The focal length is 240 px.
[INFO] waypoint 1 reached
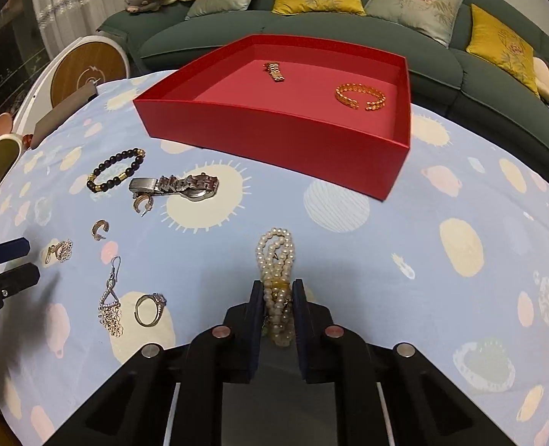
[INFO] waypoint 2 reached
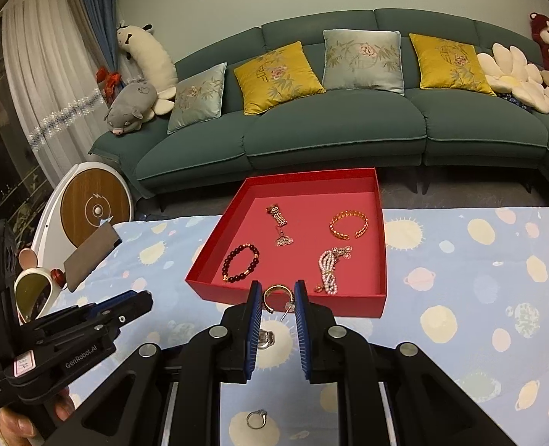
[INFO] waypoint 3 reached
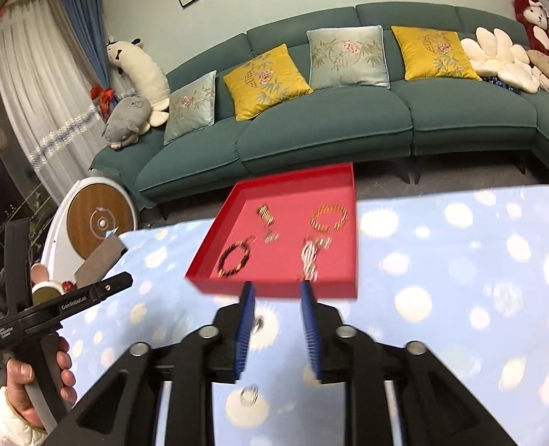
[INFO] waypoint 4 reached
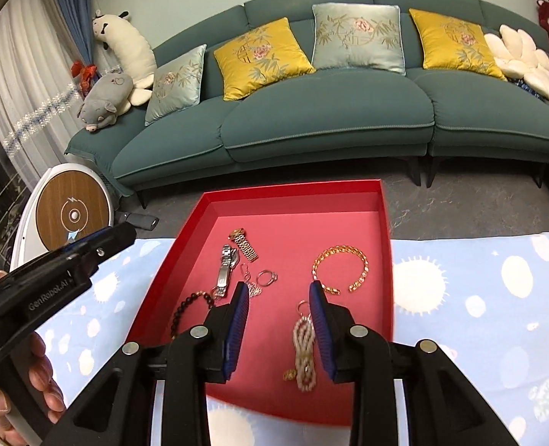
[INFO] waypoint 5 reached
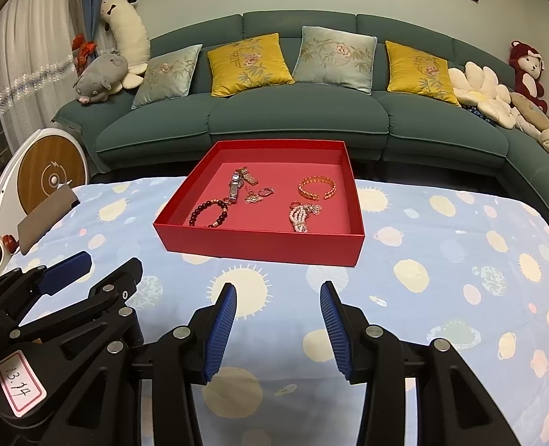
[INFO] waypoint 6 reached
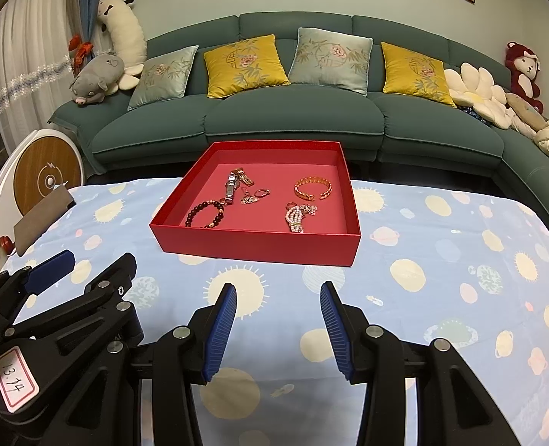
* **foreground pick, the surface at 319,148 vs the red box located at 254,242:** red box located at 254,242
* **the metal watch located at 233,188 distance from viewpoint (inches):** 14.4
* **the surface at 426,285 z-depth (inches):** 8.7
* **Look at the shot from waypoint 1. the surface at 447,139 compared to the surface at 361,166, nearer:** surface at 361,166
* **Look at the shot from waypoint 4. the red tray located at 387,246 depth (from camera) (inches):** 7.7
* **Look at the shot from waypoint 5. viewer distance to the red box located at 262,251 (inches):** 10.0
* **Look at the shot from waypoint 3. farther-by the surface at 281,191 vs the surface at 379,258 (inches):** 7.0
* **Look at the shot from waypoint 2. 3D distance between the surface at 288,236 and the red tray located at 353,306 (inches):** 6.6
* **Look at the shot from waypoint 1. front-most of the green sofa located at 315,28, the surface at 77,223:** surface at 77,223
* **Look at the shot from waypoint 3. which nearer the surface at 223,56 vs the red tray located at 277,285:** red tray located at 277,285
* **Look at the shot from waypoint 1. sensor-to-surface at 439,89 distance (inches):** 20.6
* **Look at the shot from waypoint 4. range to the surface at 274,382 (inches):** 6.8
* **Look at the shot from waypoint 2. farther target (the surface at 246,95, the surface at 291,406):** surface at 246,95
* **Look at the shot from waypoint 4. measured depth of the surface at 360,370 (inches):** 2.4
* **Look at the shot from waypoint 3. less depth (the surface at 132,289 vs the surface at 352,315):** surface at 352,315
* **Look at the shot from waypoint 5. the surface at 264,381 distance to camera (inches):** 6.6
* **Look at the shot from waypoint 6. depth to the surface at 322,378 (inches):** 6.5
